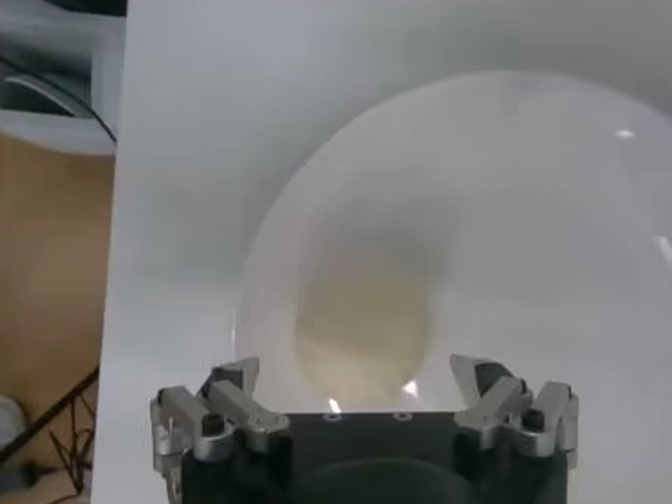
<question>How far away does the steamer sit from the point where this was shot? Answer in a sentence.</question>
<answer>I can't spot any steamer.</answer>
<question>Which has the lower depth value, the pale bun or point (x=65, y=236)? Tell me briefly.</question>
<answer>The pale bun.</answer>
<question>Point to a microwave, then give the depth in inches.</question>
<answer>I can't spot any microwave.</answer>
